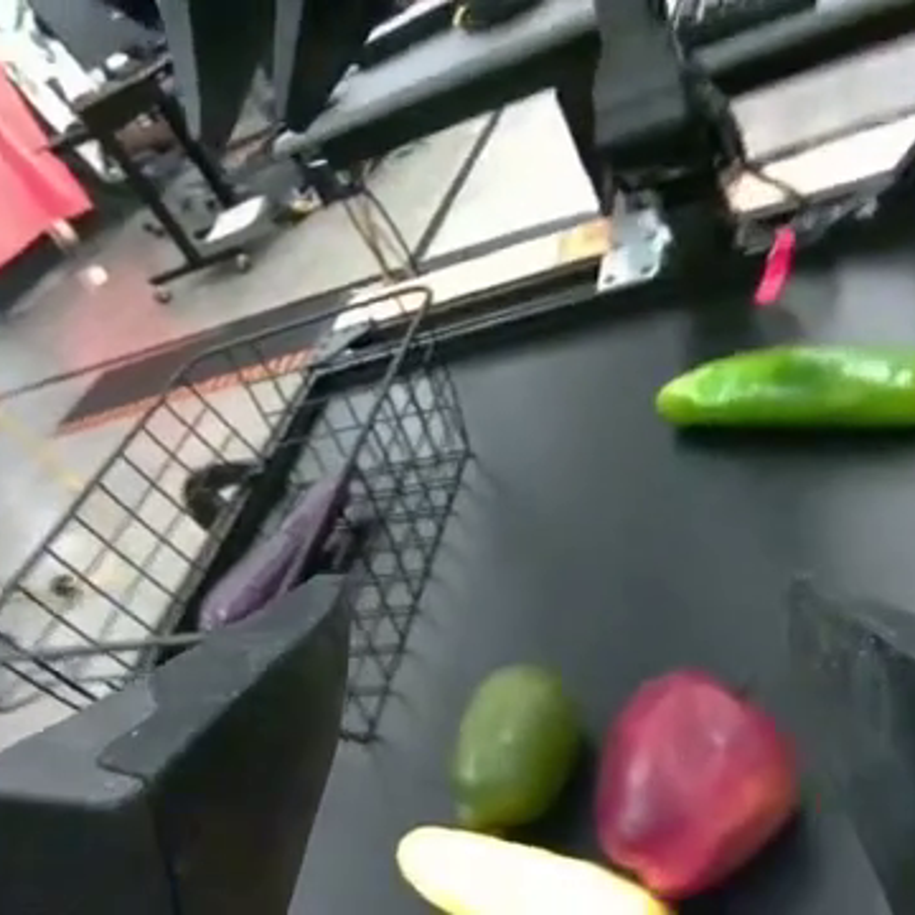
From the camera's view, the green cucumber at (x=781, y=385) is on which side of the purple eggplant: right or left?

right

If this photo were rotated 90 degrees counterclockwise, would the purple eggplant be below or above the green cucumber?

below

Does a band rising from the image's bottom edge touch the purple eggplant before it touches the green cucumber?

yes

